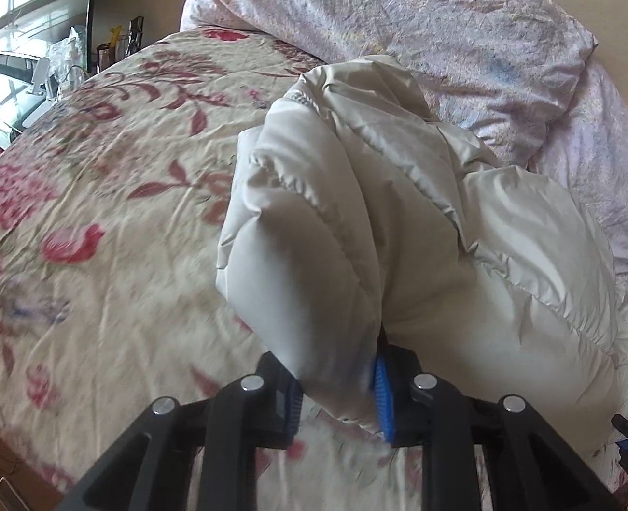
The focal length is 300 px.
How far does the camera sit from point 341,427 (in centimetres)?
14.7

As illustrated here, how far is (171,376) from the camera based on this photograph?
5.14 inches

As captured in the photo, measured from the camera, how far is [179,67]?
25.3 centimetres

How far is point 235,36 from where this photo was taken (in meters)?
0.330

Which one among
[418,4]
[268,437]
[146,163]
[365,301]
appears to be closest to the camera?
[268,437]

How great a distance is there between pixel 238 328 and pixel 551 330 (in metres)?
0.187

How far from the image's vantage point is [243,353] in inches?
5.96

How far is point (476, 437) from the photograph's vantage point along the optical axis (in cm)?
5.9

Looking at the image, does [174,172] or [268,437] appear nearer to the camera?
[268,437]

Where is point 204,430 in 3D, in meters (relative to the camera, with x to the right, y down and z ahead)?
(-0.030, 0.047, 0.066)

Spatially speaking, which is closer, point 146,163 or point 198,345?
point 198,345

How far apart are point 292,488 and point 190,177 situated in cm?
20.5

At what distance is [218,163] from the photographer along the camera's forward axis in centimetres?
20.8

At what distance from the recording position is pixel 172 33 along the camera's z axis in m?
0.525

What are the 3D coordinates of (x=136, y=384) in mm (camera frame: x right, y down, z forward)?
(-92, 65, 121)

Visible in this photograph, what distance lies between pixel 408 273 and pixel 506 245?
8.2 centimetres

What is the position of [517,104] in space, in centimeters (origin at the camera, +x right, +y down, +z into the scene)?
(29.2, -22.2, 31.4)

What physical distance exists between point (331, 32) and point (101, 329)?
40.9 cm

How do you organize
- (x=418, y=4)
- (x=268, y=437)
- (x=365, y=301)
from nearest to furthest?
(x=268, y=437) → (x=365, y=301) → (x=418, y=4)

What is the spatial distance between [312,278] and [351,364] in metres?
0.032

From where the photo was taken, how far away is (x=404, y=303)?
129mm

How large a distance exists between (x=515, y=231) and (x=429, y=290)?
84mm

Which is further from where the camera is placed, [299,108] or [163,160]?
[163,160]
